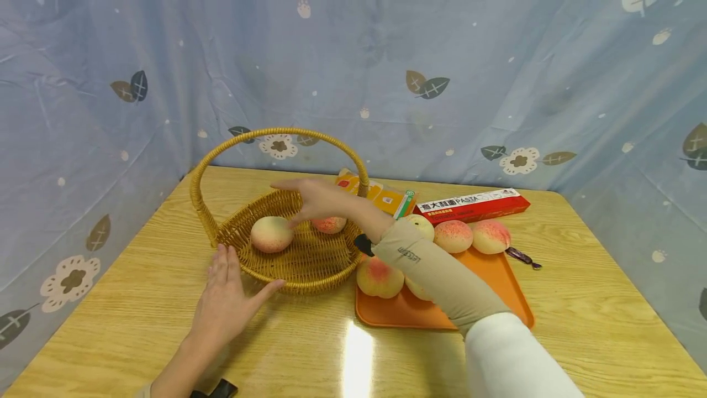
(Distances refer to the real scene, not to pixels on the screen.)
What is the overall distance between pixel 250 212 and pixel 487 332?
1.407ft

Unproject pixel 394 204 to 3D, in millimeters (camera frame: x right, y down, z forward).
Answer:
(94, 14, 576)

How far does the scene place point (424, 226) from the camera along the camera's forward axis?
0.50 m

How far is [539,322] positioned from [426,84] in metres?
0.53

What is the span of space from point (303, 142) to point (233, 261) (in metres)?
0.37

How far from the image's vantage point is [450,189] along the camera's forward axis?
68.2cm

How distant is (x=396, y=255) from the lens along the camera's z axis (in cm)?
30.7

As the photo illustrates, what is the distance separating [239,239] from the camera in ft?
1.64

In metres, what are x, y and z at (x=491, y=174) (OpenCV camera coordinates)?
(0.376, -0.075, 0.697)

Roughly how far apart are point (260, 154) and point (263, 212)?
0.21 metres

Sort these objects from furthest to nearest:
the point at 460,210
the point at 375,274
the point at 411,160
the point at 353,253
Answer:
the point at 411,160 > the point at 460,210 > the point at 353,253 > the point at 375,274

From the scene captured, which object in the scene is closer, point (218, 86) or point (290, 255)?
point (290, 255)

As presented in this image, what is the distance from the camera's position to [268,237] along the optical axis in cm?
45.1

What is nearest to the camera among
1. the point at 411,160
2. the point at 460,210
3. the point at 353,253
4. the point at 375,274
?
the point at 375,274

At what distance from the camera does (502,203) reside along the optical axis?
613 millimetres

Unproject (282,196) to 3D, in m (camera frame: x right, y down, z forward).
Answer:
(-0.146, -0.007, 0.540)

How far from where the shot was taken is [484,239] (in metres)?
0.49

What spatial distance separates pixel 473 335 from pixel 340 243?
1.012 ft

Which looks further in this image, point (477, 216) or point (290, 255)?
point (477, 216)

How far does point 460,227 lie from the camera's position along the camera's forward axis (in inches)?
19.39

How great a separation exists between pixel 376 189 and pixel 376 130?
15.2cm

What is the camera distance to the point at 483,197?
0.62m
